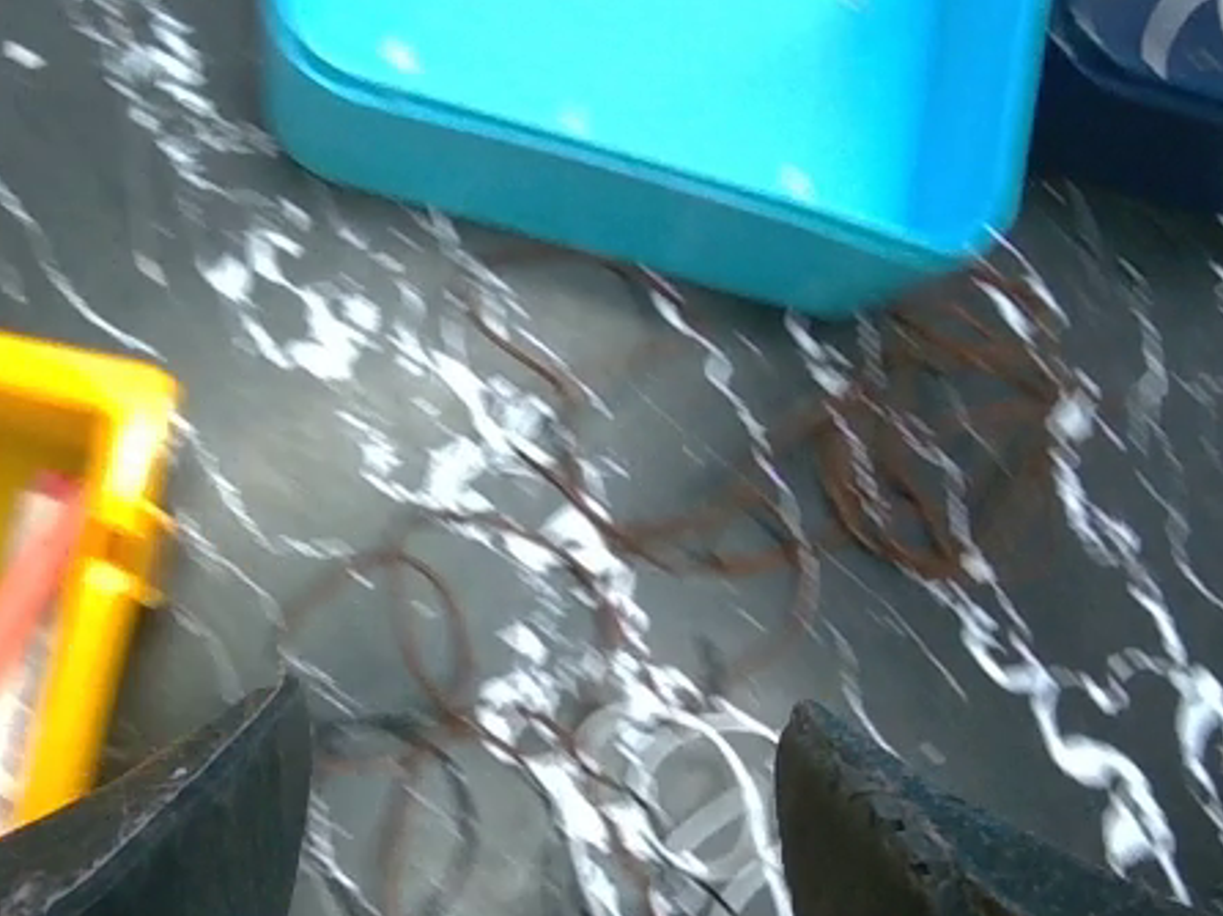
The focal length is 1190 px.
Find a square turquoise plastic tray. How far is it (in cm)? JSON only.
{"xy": [697, 89], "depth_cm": 33.6}
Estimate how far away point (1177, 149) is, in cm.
33.9
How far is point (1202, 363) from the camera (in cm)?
37.7
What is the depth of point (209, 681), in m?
0.30
